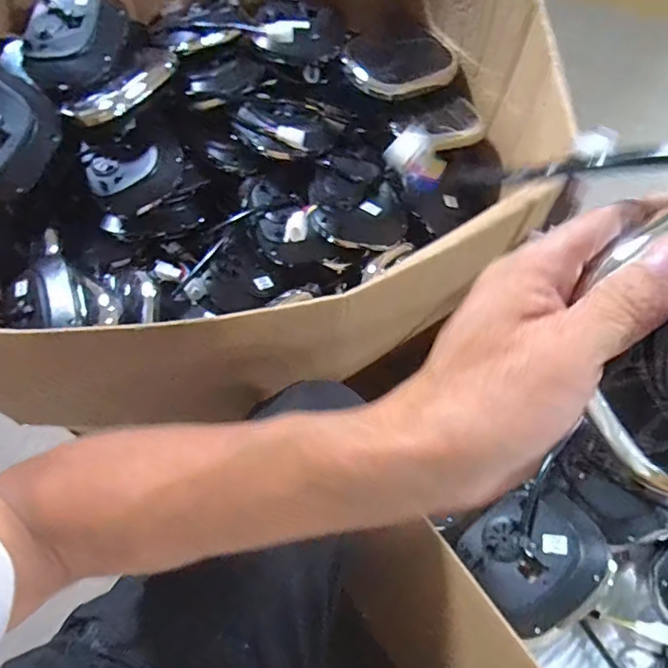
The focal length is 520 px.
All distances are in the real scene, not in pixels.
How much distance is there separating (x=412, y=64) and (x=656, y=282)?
633 mm

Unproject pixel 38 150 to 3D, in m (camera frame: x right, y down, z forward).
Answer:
(-0.339, -0.209, 0.603)

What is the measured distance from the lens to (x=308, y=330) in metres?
0.421

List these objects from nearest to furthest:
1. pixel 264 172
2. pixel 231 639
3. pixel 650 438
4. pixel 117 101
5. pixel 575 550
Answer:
pixel 650 438
pixel 231 639
pixel 575 550
pixel 117 101
pixel 264 172

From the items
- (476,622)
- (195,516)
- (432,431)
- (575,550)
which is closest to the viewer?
(432,431)

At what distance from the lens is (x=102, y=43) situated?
1.957 ft

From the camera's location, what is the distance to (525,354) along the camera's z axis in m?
0.171

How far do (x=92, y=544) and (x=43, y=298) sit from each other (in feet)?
1.222

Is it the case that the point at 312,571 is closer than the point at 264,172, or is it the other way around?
the point at 312,571

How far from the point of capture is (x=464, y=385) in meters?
0.180

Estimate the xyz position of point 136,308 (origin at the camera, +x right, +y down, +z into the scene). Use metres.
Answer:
(-0.221, -0.027, 0.578)

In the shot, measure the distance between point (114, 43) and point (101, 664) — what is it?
2.053ft

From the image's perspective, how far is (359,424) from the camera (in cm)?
20.2

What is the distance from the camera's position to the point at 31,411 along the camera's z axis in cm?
54.7

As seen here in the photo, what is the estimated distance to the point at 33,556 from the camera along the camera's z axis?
25.1cm

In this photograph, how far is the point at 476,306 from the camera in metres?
0.189

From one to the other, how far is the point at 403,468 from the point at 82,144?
0.605 metres

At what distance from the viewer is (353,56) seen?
66.4cm

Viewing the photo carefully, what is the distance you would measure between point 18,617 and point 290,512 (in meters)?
0.165

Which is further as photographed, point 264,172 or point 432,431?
point 264,172

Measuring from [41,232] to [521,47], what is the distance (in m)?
0.586

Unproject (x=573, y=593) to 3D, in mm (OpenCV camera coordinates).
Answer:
(224, 243, 471)

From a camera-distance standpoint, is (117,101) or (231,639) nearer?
(231,639)
